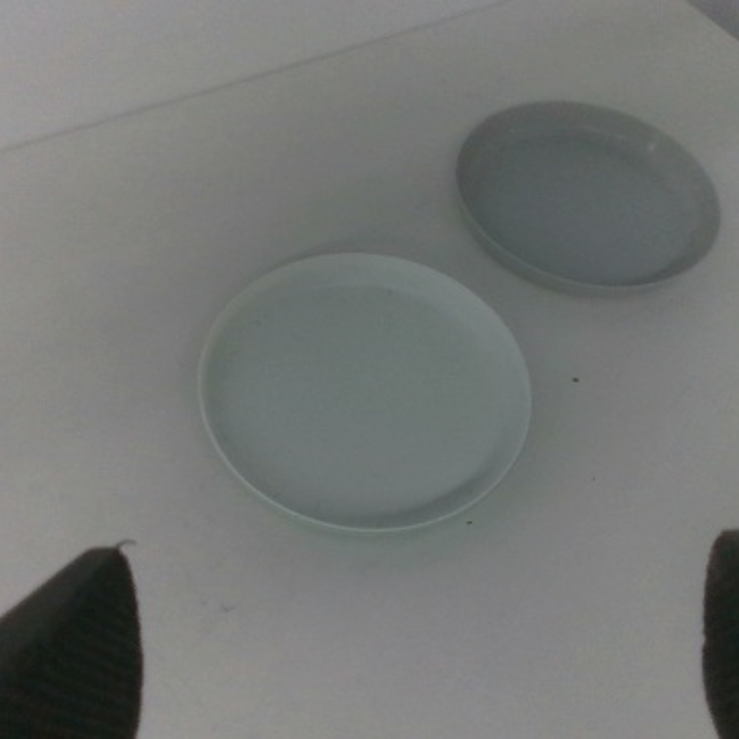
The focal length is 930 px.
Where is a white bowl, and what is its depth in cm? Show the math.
Location: (364, 386)
Edge pixels: (198, 393), (530, 393)
Span in the image = 530 - 198 = 332 px
Actual span ≈ 18.8 cm
Depth = focal length · actual span / span in the image = 930 · 18.8 / 332 = 52.7 cm
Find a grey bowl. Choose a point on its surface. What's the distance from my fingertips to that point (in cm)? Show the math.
Where the fingertips would meet: pixel (429, 597), depth ≈ 11.9 cm
Grey bowl: pixel (588, 196), depth ≈ 65.8 cm
Forward = object depth - fingertip depth = 65.8 - 11.9 = 53.9 cm
Right of the fingertips ≈ 12.9 cm
Down from the fingertips ≈ -15.5 cm
Total distance = √(forward² + right² + down²) = √(53.9² + 12.9² + (-15.5)²) = 57.5 cm
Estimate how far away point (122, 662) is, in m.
0.11
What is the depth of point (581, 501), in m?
0.51
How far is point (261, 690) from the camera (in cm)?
43.3
